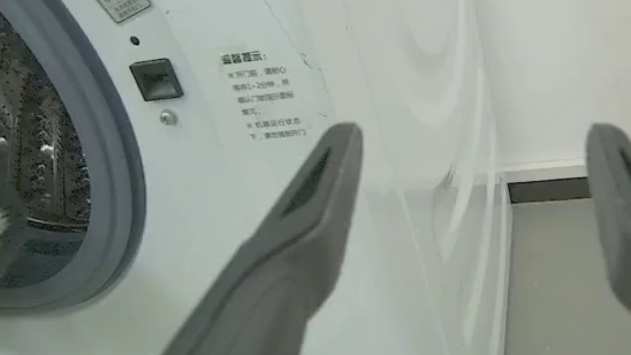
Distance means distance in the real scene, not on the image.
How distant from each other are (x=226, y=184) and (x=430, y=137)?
0.160m

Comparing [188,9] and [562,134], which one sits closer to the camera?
[188,9]

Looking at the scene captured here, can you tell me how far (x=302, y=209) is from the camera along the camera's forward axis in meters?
0.092

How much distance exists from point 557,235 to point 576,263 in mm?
61

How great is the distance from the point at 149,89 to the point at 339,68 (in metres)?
0.106

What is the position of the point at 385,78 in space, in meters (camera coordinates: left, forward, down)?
(-0.041, 0.343, -0.060)

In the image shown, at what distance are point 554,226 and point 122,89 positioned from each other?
26.20 inches

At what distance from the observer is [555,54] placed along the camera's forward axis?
0.712m

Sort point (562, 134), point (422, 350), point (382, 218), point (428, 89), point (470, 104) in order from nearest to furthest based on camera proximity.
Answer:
point (382, 218), point (422, 350), point (428, 89), point (470, 104), point (562, 134)

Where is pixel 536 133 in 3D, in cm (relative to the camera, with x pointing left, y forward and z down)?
(-31.9, 79.0, -6.2)

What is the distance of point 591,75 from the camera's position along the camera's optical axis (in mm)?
709

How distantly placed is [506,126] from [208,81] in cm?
61.0

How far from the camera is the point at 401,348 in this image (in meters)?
0.354

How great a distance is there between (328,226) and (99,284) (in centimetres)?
38.4

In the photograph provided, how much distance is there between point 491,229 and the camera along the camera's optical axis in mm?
653

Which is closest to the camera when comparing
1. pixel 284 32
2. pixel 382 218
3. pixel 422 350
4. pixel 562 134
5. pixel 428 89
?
pixel 284 32

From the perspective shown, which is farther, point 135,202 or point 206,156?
point 135,202

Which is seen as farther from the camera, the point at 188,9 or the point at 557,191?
the point at 557,191

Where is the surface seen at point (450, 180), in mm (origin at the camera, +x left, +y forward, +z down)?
(-114, 482, 3)

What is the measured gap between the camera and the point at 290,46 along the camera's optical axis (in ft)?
0.848

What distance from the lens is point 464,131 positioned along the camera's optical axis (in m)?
0.562

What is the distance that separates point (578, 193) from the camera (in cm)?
82.2

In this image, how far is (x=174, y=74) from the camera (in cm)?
31.4
